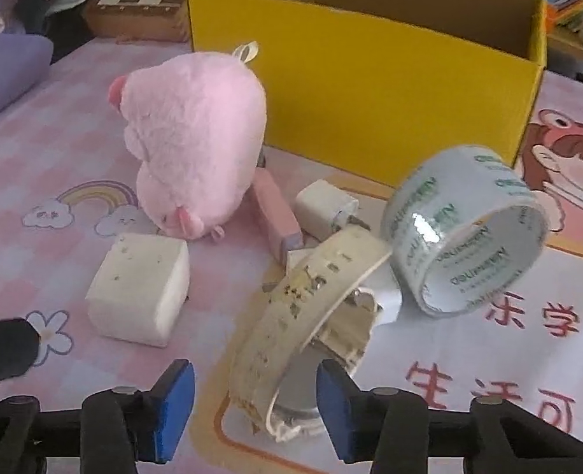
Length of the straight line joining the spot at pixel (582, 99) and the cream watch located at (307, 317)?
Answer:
about 50 centimeters
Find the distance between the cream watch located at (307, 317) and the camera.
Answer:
about 16 centimeters
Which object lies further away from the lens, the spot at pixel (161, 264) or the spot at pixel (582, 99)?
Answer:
the spot at pixel (582, 99)
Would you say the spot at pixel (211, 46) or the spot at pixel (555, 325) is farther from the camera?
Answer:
the spot at pixel (211, 46)
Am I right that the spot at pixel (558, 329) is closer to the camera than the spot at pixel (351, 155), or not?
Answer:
yes
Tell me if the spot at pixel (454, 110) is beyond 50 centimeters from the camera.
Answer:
no
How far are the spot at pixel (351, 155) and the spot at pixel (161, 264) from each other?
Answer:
about 16 centimeters
